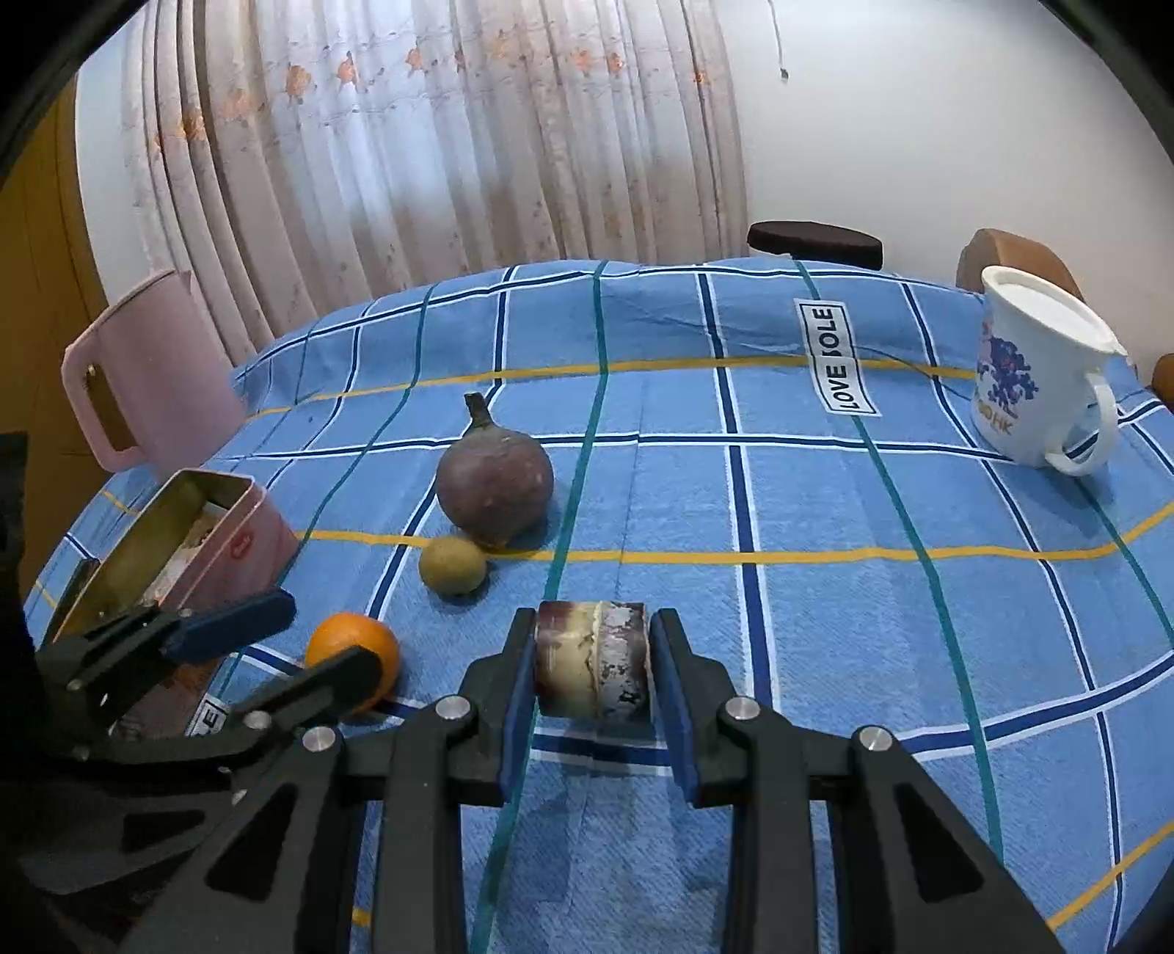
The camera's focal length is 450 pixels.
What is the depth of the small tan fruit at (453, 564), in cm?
17.5
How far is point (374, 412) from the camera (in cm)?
31.4
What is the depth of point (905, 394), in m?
0.23
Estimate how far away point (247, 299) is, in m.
0.71
